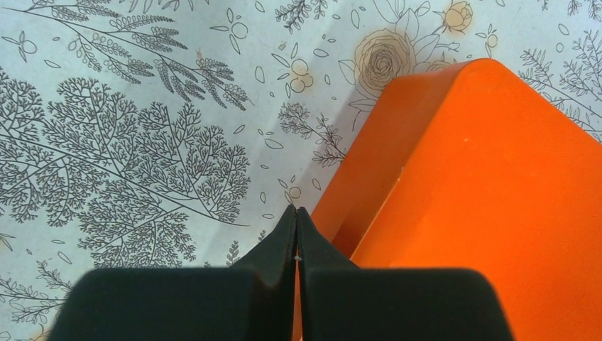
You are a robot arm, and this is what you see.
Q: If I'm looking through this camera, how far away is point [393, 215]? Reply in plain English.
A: In this image, the depth of point [393, 215] is roughly 13.3 cm.
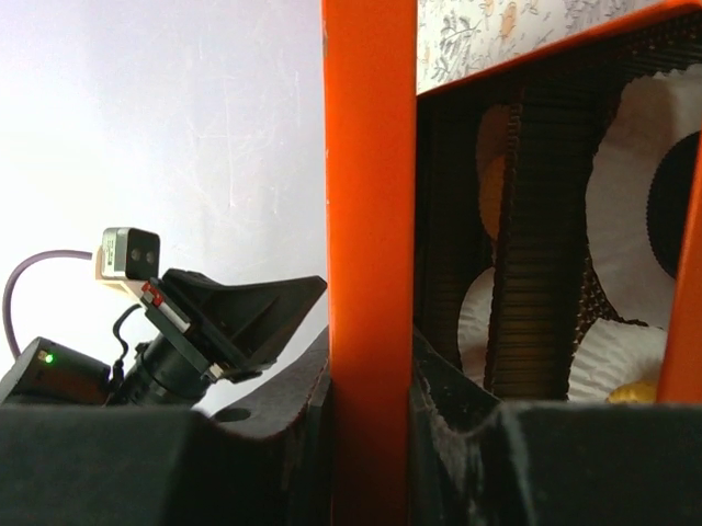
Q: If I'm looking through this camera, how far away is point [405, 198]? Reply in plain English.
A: In this image, the depth of point [405, 198] is roughly 8.7 cm.
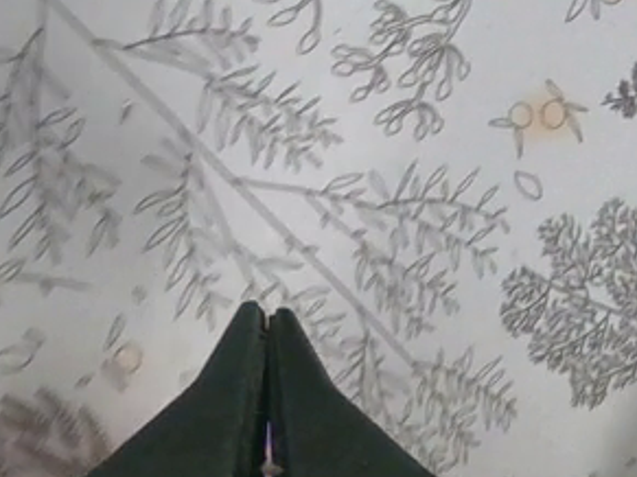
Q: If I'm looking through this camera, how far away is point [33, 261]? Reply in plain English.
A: In this image, the depth of point [33, 261] is roughly 18.5 cm.
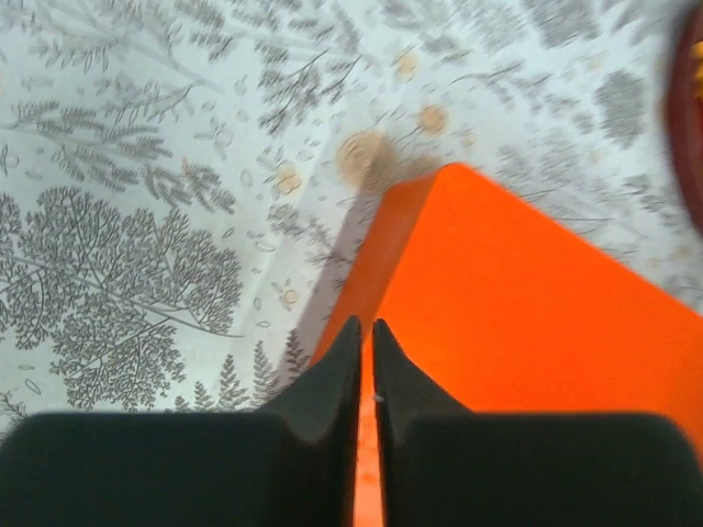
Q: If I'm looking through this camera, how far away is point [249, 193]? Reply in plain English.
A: In this image, the depth of point [249, 193] is roughly 26.4 cm.
